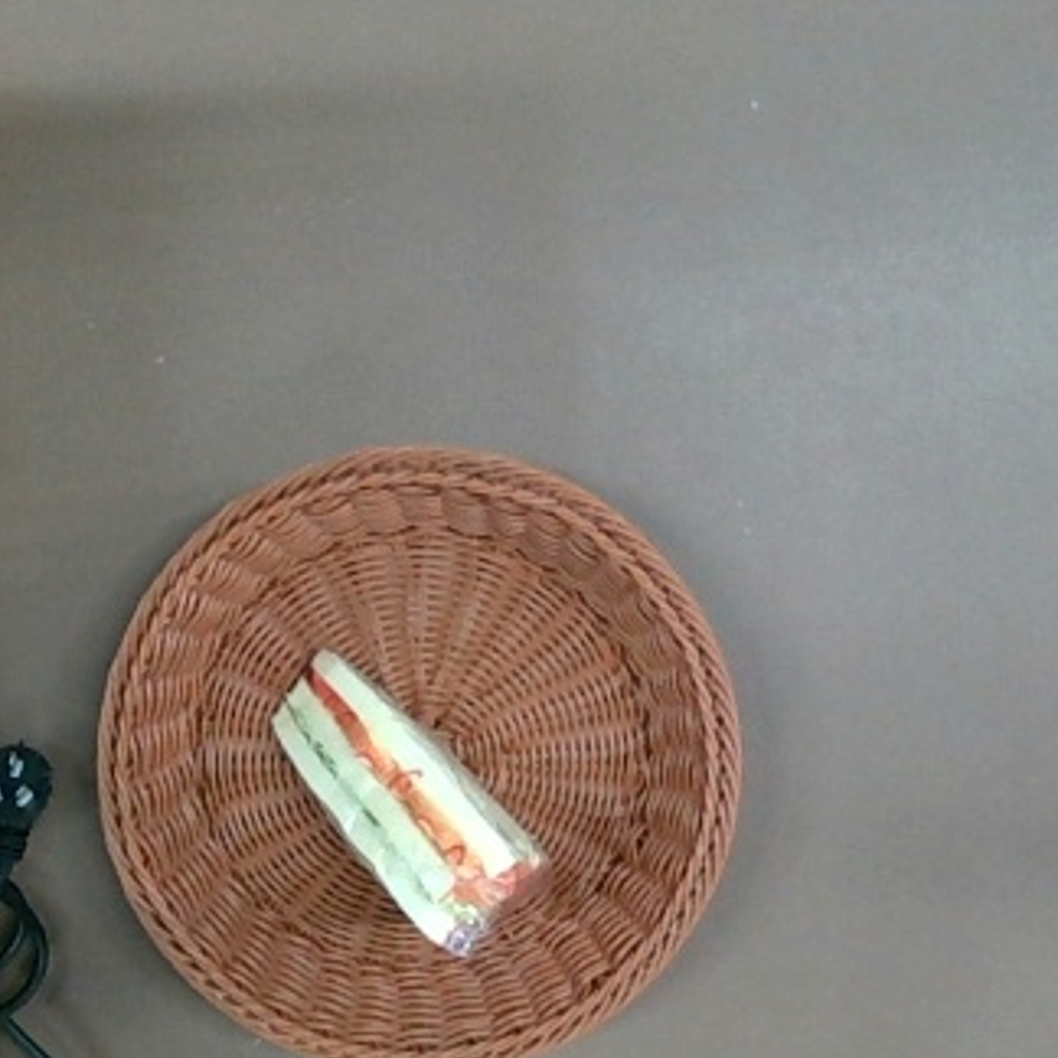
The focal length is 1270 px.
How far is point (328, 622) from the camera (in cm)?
60.2
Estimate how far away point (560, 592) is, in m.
0.603
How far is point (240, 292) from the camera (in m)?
0.590
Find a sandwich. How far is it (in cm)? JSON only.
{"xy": [409, 804], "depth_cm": 53.5}
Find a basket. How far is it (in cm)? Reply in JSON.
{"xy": [217, 929], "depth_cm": 60.4}
